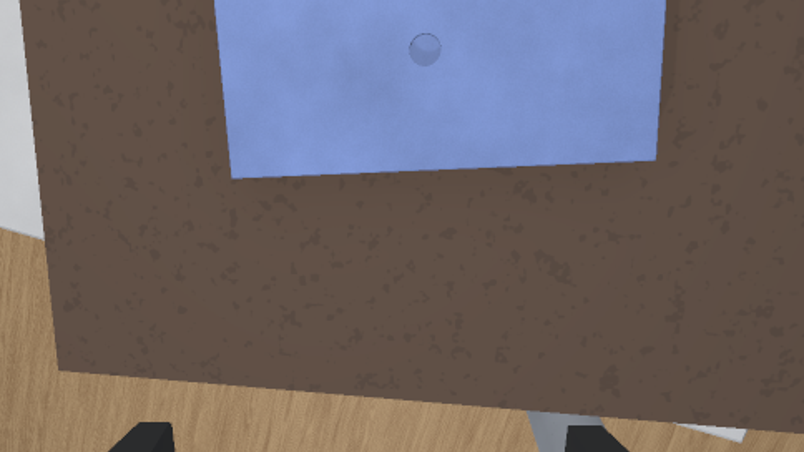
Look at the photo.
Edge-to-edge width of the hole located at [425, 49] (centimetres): 1.4cm
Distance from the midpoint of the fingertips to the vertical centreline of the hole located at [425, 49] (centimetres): 10.4cm
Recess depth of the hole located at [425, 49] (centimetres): 0.4cm
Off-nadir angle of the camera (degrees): 10°
